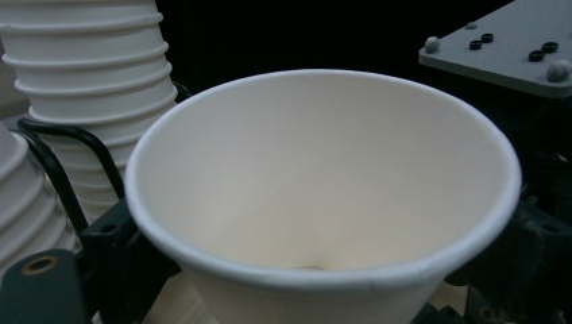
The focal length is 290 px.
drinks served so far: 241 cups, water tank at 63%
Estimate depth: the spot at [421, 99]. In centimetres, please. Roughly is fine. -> 9 centimeters
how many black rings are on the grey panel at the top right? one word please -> four
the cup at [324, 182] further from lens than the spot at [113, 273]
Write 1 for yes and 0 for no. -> 1
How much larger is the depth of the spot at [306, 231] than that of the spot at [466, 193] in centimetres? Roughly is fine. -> 5 centimeters
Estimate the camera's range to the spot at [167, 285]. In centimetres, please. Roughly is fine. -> 22 centimeters
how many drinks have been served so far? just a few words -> 241 cups
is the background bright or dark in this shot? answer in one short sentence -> the background is very dark, almost black.
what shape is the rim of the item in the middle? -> round, like a circle
